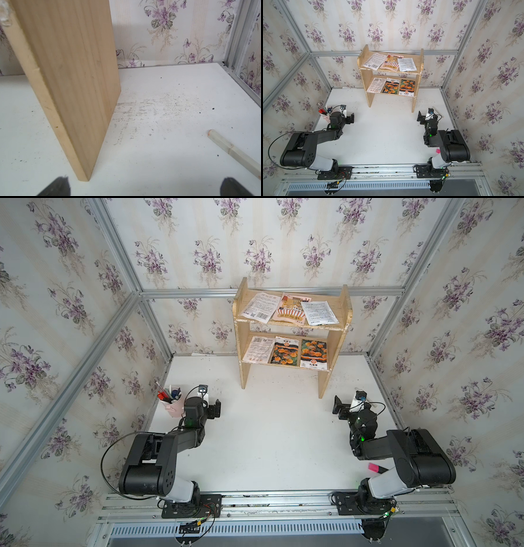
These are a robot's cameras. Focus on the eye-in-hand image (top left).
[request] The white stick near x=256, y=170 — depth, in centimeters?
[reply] 19.6 cm
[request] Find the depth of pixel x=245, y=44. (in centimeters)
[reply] 42.9 cm
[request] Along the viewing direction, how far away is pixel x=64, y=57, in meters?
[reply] 0.157 m
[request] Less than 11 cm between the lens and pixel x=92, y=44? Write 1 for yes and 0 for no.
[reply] 0
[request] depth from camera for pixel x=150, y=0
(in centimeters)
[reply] 41.8 cm
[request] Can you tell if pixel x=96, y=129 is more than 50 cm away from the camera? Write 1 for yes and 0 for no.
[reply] 0
